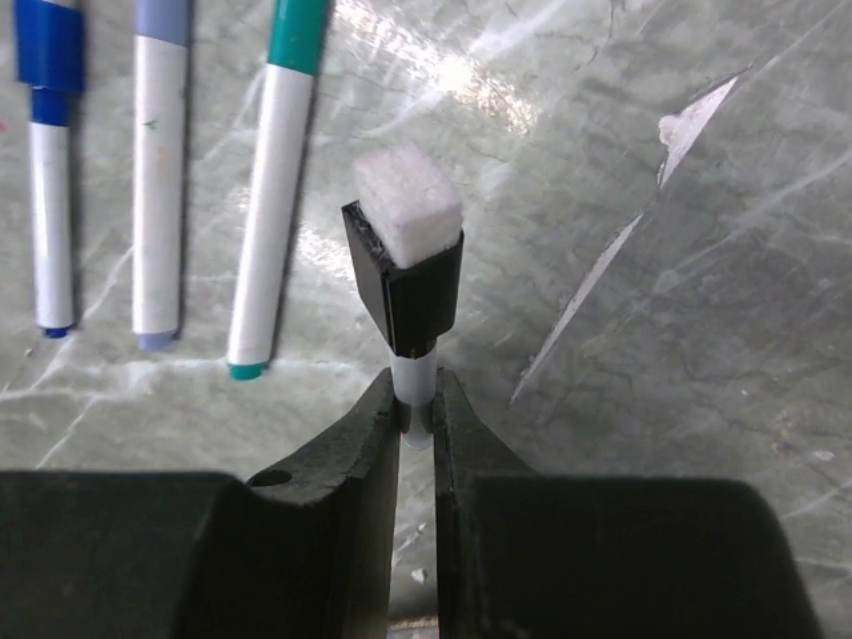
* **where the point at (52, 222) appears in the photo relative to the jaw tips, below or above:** above
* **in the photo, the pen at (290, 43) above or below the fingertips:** above
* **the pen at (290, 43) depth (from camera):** 0.133 m
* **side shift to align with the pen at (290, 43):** 0.032 m left
